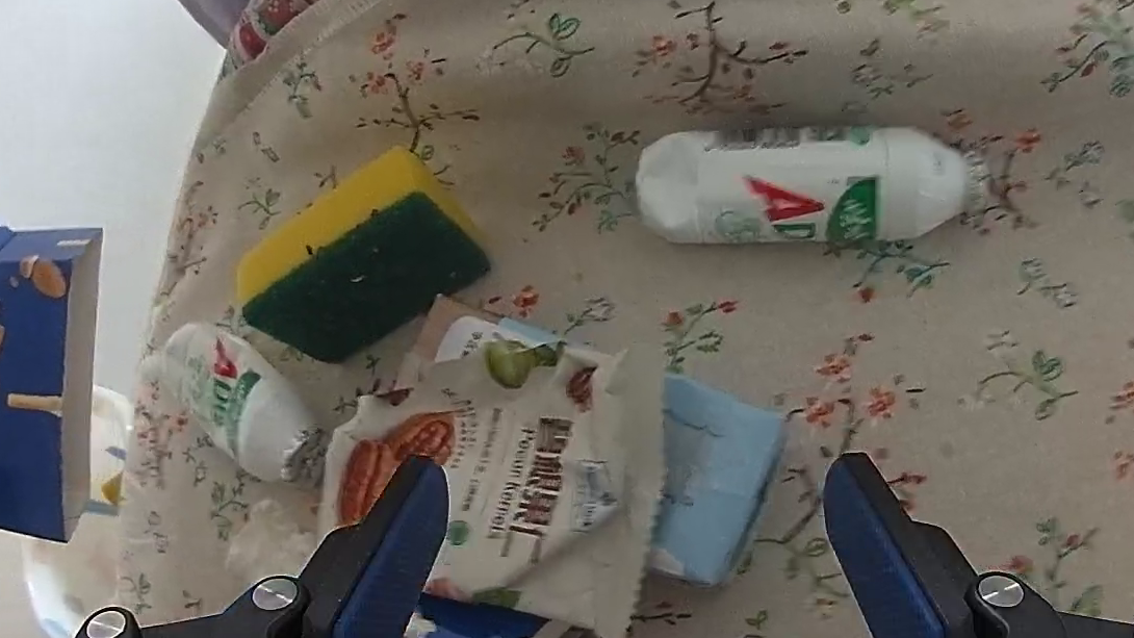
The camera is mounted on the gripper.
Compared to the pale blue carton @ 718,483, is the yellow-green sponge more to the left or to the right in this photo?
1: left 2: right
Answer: 1
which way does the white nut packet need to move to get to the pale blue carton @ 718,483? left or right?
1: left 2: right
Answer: 2
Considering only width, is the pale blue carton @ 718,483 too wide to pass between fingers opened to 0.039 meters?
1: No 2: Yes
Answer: 1
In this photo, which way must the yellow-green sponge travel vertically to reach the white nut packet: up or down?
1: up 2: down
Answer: 2
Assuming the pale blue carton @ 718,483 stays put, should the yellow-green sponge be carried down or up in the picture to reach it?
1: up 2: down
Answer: 2
